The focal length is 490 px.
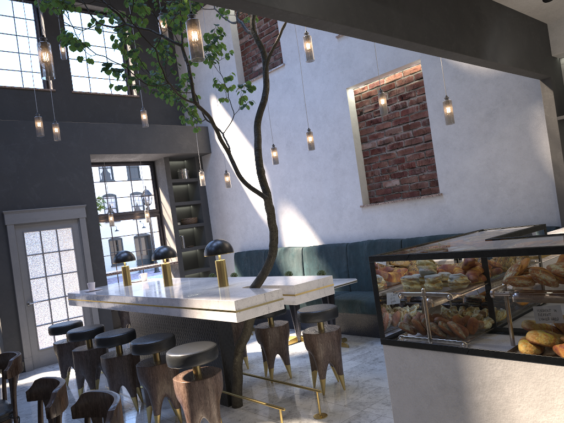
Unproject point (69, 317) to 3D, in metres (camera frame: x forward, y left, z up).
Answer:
(7.14, 3.11, -1.48)

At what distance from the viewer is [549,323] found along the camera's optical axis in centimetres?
186

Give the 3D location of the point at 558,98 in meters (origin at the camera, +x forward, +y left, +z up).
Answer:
(4.49, -2.54, 1.08)

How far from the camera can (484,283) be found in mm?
2038

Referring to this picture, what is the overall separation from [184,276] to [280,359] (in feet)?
12.4

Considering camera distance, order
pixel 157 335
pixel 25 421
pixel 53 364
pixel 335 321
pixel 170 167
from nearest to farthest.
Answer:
pixel 157 335, pixel 25 421, pixel 335 321, pixel 53 364, pixel 170 167

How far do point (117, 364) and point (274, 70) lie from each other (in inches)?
196

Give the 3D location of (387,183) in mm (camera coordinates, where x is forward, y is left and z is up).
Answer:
(6389, -1380, 432)

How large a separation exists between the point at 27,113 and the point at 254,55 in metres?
3.74

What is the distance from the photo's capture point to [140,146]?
816 centimetres

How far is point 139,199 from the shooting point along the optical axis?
349 inches

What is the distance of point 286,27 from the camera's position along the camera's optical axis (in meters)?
7.29

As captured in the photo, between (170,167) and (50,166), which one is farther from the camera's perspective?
(170,167)

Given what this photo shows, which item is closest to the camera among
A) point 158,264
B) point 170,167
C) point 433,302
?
point 433,302

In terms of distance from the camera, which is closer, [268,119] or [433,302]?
[433,302]

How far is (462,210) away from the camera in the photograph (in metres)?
5.49

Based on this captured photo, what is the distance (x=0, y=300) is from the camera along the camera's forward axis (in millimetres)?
6586

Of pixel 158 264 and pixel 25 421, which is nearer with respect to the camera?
pixel 25 421

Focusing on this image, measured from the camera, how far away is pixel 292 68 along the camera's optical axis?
728cm

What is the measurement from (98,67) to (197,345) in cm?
694

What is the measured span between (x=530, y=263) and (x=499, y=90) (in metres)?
3.73

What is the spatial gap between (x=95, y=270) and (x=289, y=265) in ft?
9.76

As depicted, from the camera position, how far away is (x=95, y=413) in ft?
7.69
